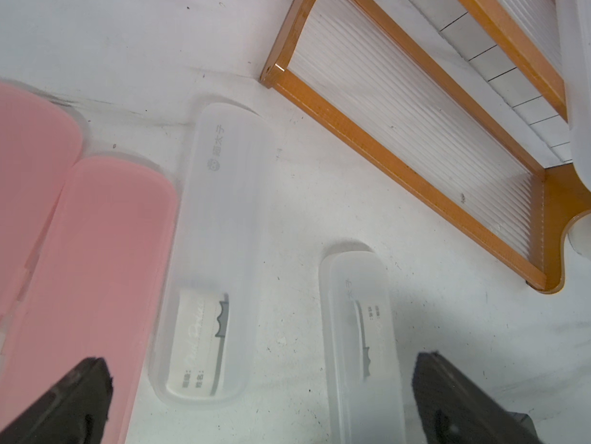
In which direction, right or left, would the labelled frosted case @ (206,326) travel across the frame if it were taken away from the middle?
left

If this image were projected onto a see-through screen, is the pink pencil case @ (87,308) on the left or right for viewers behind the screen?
right

